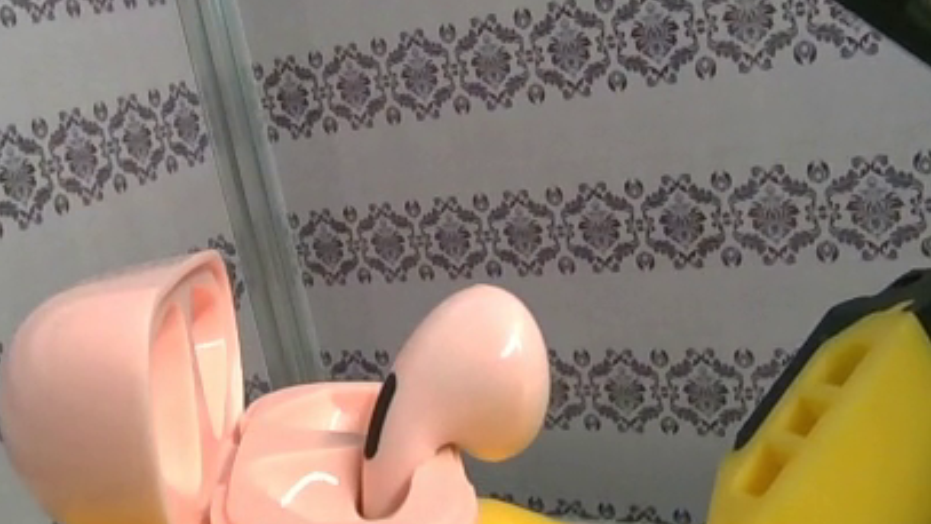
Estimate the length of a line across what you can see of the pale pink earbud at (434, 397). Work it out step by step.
True span ~ 1.7 cm
Edge pixels: (368, 429), (546, 345)
Span in the image = sqrt((546 - 368)**2 + (429 - 345)**2) = 197 px
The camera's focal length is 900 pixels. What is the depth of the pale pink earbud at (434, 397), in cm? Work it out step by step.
Distance = focal length * true span / span in the image = 900 * 1.7 / 197 = 7.8 cm
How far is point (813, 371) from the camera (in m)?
0.16
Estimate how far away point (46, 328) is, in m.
0.07
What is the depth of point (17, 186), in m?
0.61
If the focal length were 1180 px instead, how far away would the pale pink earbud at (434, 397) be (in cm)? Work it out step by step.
Distance = focal length * true span / span in the image = 1180 * 1.7 / 197 = 10.2 cm
